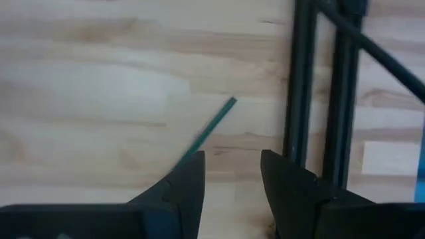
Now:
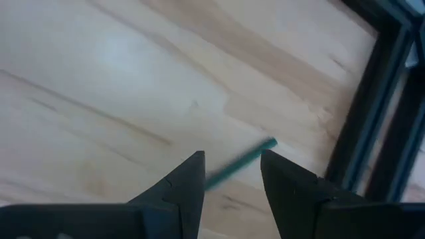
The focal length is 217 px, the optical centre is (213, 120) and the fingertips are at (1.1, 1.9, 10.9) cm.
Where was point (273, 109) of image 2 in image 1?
[227, 76]
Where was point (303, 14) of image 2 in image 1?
out of view
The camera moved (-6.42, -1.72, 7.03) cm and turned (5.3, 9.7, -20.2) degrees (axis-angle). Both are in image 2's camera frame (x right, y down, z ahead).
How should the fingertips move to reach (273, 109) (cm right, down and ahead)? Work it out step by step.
In image 1: (227, 76)
Lens distortion: small
Without the rotation = (227, 76) rotated by (-5.3, -9.7, 20.2) degrees = (202, 97)
Shift in x = 202 - 273 = -71 px
Pixels from centre = 202 - 213 = -11 px
Depth = (focal length × move right - pixels from centre × move ahead) / shift = (217 × (-6.42) - (-11) × 7.03) / (-71) = (-1393.14 - (-77.33)) / (-71) = -1315.81 / (-71) = 18.5 cm
Right of the camera = (x - centre x) × depth / focal length = (273 - 213) × 18.5 / 217 = 5.1 cm
Down from the camera = (y - centre y) × depth / focal length = (109 - 120) × 18.5 / 217 = -0.9 cm
From the fingertips = (right, down, depth) - fingertips = (5.1, -0.9, 18.5) - (1.1, 1.9, 10.9) = (4.0, -2.8, 7.6) cm
Between the fingers? no
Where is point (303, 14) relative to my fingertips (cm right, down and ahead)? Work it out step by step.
In image 1: out of view, so can't triangulate
Depth by eye ≈ 18.6 cm
Right of the camera = (x - centre x) × depth / focal length = (303 - 213) × 18.6 / 217 = 7.7 cm
Down from the camera = (y - centre y) × depth / focal length = (14 - 120) × 18.6 / 217 = -9.1 cm
From the fingertips = (right, down, depth) - fingertips = (7.7, -9.1, 18.6) - (1.1, 1.9, 10.9) = (6.6, -11.0, 7.7) cm
Between the fingers? no
